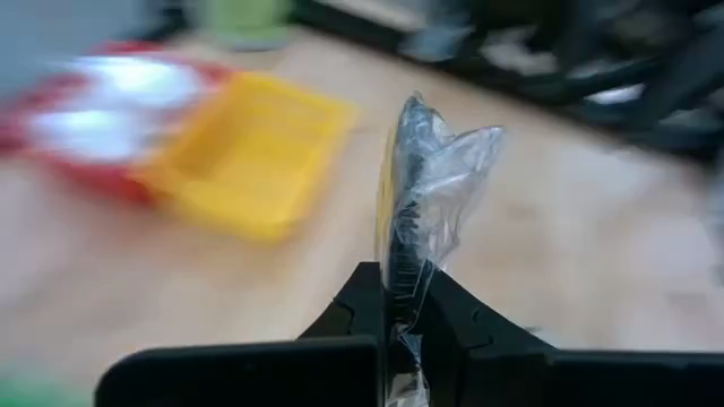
the point at (x=177, y=27)/the point at (x=74, y=167) closer to camera	The point at (x=74, y=167).
the point at (x=59, y=50)/the point at (x=88, y=321) closer to camera	The point at (x=88, y=321).
the point at (x=544, y=138)/the point at (x=673, y=263) closer to camera	The point at (x=673, y=263).
distance camera to the point at (x=697, y=167)	51.9 cm.
the point at (x=59, y=50) / the point at (x=673, y=263) distance	72.3 cm.
